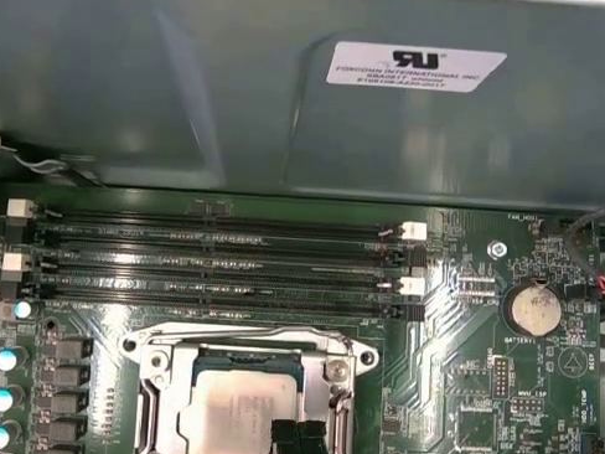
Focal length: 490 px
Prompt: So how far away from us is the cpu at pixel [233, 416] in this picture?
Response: Around 18 centimeters.

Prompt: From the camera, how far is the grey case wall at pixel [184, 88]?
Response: Depth: 11 centimeters.

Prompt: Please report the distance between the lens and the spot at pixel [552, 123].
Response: I'd say 12 centimeters.

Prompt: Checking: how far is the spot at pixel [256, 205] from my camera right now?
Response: 20 centimeters or so.

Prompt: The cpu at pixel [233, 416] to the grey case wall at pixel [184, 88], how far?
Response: Just about 12 centimeters.

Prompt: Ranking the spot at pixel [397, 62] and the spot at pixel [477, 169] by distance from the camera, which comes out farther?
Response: The more distant is the spot at pixel [477, 169].

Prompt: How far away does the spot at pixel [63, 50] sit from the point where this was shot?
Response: Maybe 9 centimeters.

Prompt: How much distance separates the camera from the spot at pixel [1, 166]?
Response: That's 18 centimeters.

